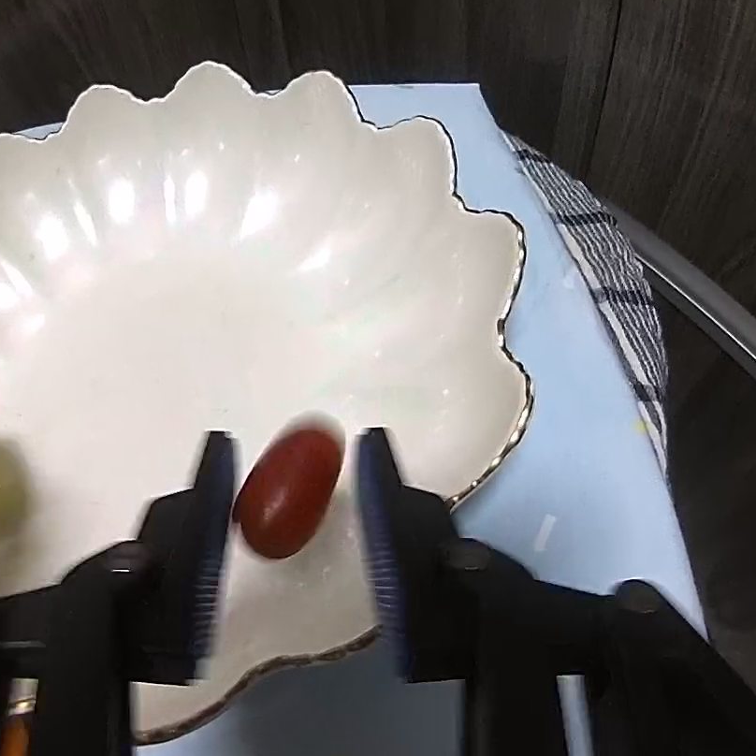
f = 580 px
will need to grip the dark red oblong fruit seen at (283, 501), how wide is it
I need it in cm. Answer in JSON.
Answer: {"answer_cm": 1.6}
Which one is closer to the lens, the dark red oblong fruit seen at (283, 501) or the bowl seen at (142, 278), in this image? Answer in JSON.
Answer: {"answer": "dark red oblong fruit"}
distance from the bowl seen at (142, 278) to the dark red oblong fruit seen at (283, 501), in cm? Answer in JSON.
Answer: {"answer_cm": 19.2}
